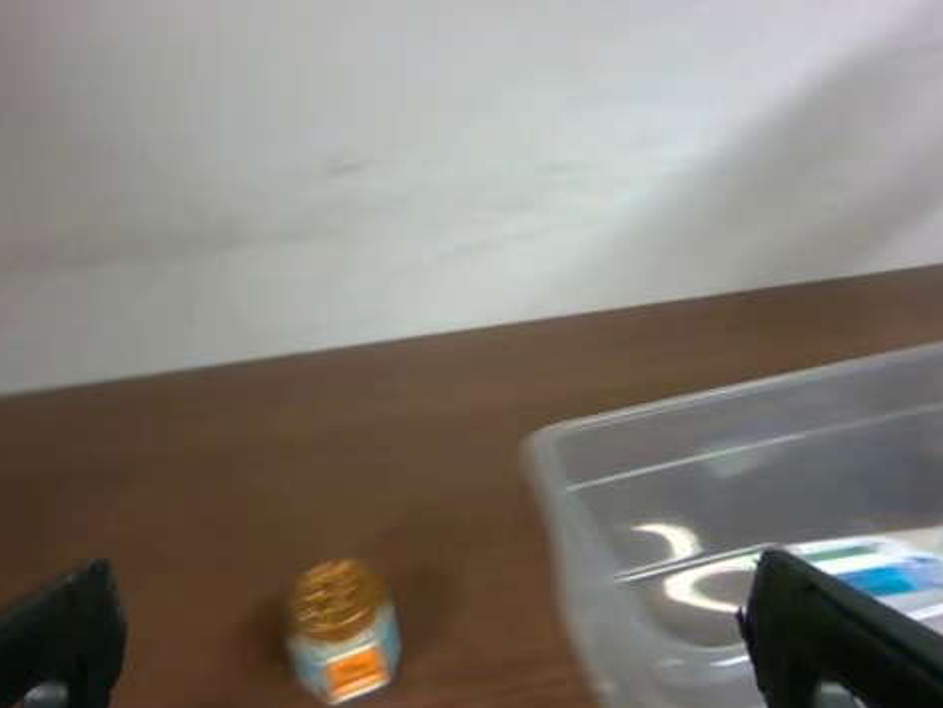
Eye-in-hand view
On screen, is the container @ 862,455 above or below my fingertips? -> above
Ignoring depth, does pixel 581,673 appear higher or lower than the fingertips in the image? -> lower
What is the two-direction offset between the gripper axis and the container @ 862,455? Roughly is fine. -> right 21 centimetres / down 11 centimetres
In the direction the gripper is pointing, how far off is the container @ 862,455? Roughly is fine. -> 20 centimetres
